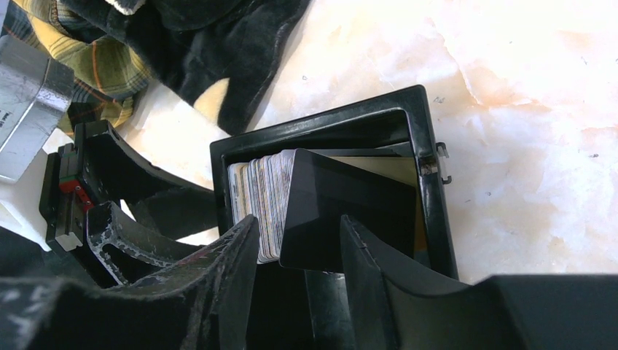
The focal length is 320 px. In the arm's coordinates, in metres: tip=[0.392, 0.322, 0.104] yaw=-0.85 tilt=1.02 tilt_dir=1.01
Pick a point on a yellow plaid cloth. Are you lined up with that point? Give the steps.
Yellow plaid cloth: at (112, 73)
Spot straight below the gripper: (300, 220)
Error right in the image ≈ -0.197 m
Error up in the image ≈ 0.118 m
Image right, in the arm's axes = (cos(yaw), sin(yaw)) = (cos(-0.85), sin(-0.85)) = (0.660, -0.751)
Image up, in the arm's axes = (-sin(yaw), cos(yaw)) = (0.751, 0.660)
Move = error right · image right + error up · image up = -0.197 · (0.660, -0.751) + 0.118 · (0.751, 0.660) = (-0.041, 0.226) m
Goal = tip + move = (0.392, 0.322) + (-0.041, 0.226) = (0.351, 0.548) m
Length of the move = √((-0.041)² + 0.226²) = 0.230 m
Lined up (within 0.02 m)? 0.230 ≥ 0.02, so no
